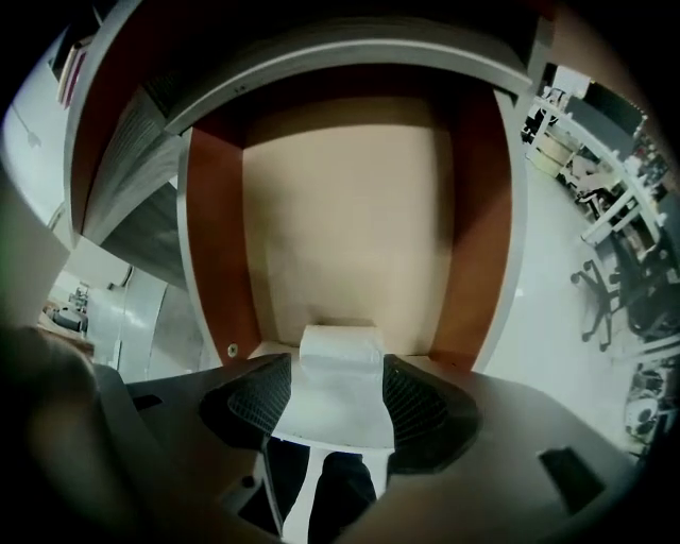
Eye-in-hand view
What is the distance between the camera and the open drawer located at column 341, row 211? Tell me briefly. Roughly 4.3 in from the viewpoint.
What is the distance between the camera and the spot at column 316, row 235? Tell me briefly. Roughly 4.6 in from the viewpoint.
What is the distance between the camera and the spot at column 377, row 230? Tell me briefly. Roughly 4.3 in from the viewpoint.
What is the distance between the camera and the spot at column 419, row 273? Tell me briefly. Roughly 4.6 in from the viewpoint.
